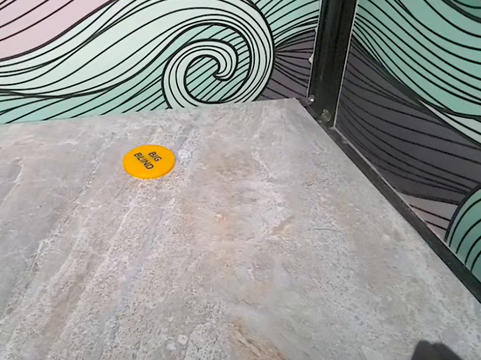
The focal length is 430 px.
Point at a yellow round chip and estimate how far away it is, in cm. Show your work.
Position in the image: (148, 163)
Opposite edges: (122, 162), (175, 162)
Apparent span = 175 - 122 = 53 px
True span ≈ 5.1 cm
Distance from the camera = focal length * true span / apparent span = 430 * 5.1 / 53 = 41.4 cm
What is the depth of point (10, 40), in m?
0.475
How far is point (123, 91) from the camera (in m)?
0.523
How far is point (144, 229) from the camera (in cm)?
32.7
